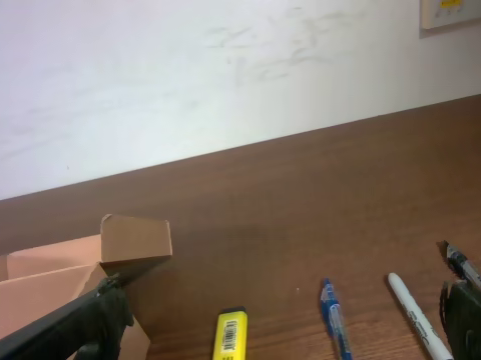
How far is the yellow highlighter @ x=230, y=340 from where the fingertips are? 19.4 cm
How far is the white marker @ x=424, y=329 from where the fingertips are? 19.9 cm
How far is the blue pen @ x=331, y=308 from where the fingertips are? 20.0 cm
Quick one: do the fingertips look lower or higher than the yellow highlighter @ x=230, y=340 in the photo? higher
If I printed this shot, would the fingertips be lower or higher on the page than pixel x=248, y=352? higher
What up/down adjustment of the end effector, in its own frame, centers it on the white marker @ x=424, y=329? down by 13.4 cm
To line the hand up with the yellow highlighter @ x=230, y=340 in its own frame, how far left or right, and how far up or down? left by 4.5 cm; down by 15.4 cm
